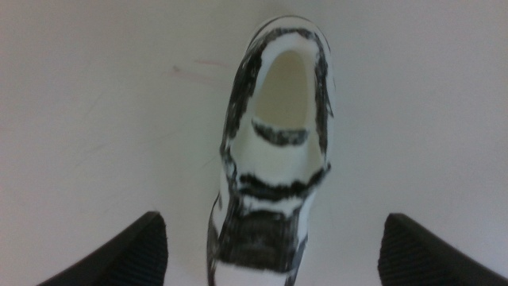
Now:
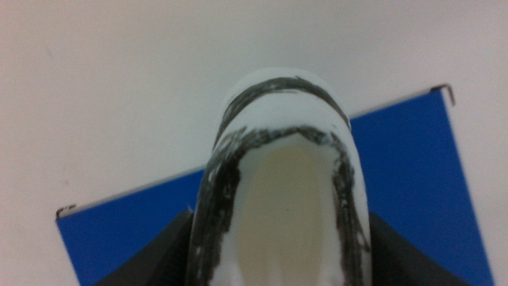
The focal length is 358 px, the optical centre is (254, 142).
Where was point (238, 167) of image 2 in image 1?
moved
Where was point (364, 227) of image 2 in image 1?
on the gripper
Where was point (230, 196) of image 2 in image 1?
moved
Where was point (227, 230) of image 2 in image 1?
moved
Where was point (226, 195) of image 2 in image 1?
moved
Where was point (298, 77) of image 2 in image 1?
out of view
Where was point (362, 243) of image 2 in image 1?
on the gripper
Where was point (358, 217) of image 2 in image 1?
on the gripper
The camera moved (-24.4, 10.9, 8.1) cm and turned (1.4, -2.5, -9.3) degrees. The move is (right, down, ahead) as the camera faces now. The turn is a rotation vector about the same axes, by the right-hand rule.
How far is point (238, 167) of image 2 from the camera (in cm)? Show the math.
Same point in image 1: it moved, so can't triangulate
Estimated depth ≈ 10.2 cm
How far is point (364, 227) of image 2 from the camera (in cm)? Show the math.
Same point in image 1: it moves with the camera, so can't triangulate
Estimated depth ≈ 10.6 cm
